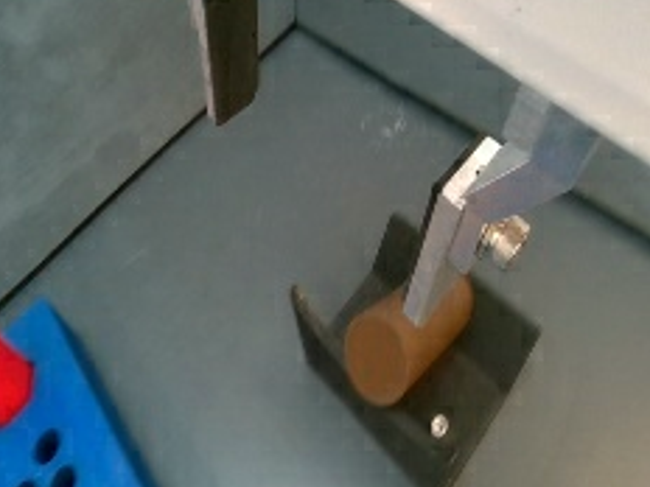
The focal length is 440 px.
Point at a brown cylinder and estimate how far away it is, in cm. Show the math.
Location: (385, 351)
Edge pixels: (380, 302), (435, 358)
Size in pixels = sqrt((435 - 380)**2 + (358 - 302)**2) = 78 px
Actual size ~ 4.3 cm
Distance from the camera = focal length * actual size / size in pixels = 440 * 4.3 / 78 = 24.3 cm
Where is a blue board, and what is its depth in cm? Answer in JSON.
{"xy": [63, 446], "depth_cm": 28.9}
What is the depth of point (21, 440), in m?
0.296
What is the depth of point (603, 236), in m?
0.340
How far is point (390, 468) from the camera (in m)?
0.294
